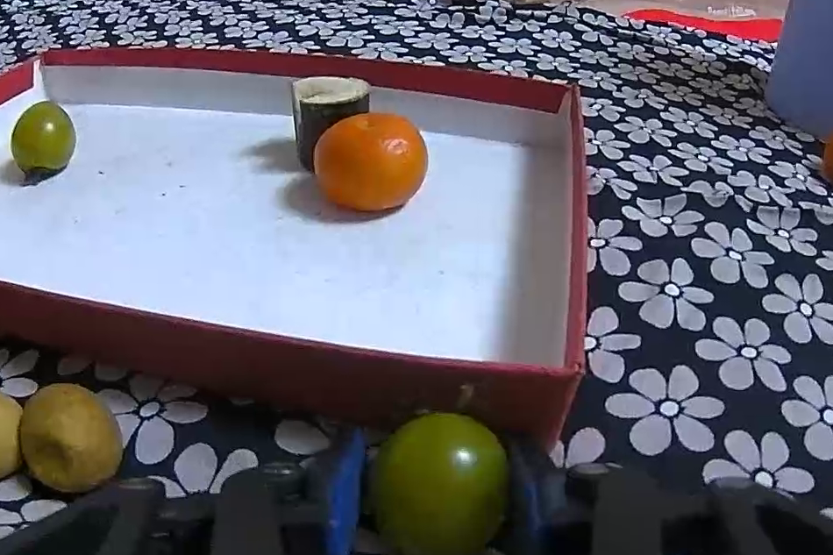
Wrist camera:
Prompt: 7 cm wide hole, the small orange at (368, 162) pass or not
Answer in JSON.
Response: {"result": true}

Prompt: How far does the tray at (183, 250) lie from the point of view of this shot? I need it in centimetres. Answer in JSON.
Response: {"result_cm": 23.7}

